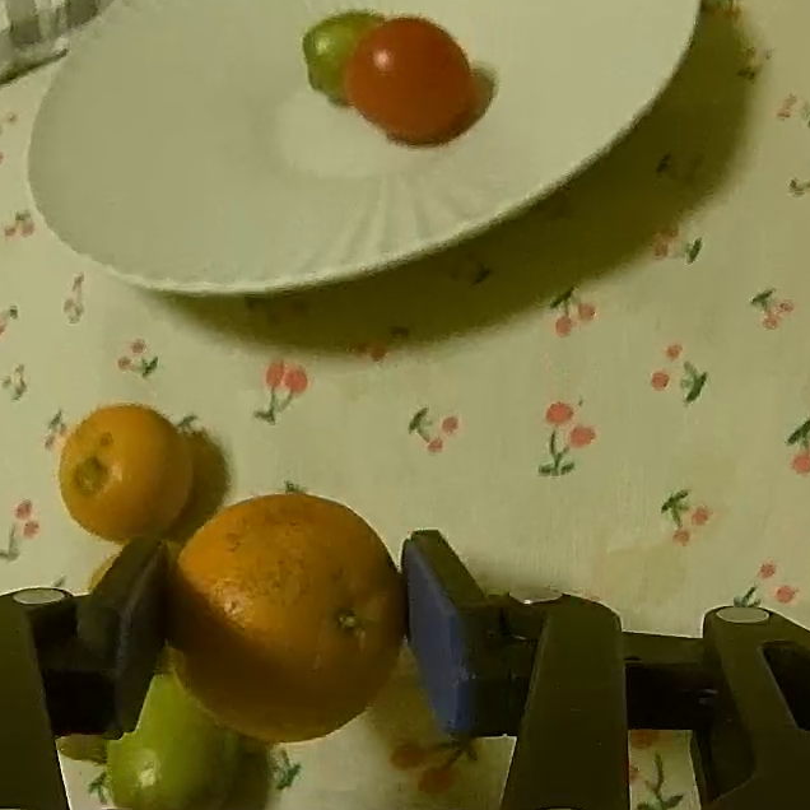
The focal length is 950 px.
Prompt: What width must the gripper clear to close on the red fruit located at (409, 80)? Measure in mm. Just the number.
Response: 40

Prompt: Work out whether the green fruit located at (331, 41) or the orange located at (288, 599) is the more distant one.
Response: green fruit

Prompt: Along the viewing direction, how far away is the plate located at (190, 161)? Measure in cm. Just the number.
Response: 30.0

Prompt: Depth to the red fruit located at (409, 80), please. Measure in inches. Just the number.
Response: 10.6

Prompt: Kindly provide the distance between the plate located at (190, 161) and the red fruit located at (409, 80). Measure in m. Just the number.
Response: 0.076

